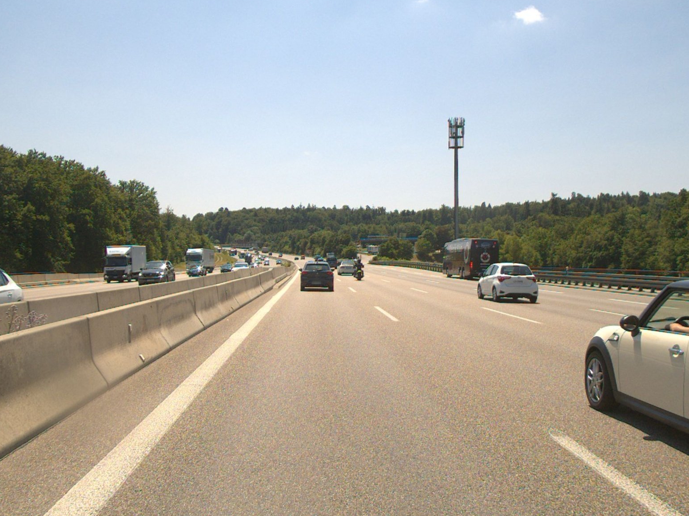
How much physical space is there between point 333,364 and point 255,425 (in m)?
3.94

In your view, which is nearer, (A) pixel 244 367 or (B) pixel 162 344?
(A) pixel 244 367

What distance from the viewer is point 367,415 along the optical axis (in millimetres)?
7062

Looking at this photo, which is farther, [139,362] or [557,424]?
[139,362]

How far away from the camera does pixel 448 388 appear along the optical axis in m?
8.60

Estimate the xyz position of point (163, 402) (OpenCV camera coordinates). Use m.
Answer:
(-1.91, 1.45, 7.50)

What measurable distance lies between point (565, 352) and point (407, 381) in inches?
173

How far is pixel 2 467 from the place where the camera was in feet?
16.9

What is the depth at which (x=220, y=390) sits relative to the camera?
27.2 ft

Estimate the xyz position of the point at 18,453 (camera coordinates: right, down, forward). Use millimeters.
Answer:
(-2539, 1452, 5541)

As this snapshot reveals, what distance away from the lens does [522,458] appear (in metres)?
5.70

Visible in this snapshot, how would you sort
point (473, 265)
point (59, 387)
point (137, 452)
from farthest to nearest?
point (473, 265), point (59, 387), point (137, 452)

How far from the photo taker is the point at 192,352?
458 inches

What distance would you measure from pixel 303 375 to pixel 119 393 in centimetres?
245

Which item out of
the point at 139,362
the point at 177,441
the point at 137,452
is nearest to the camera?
the point at 137,452

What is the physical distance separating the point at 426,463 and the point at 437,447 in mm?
483

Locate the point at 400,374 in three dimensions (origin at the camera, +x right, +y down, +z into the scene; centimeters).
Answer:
(76, 150, 971)

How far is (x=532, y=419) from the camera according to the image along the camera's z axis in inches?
277

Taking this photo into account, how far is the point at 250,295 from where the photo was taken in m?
26.0

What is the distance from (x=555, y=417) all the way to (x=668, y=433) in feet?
3.82

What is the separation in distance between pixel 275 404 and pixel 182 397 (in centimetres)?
105

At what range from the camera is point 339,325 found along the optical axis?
16894 millimetres
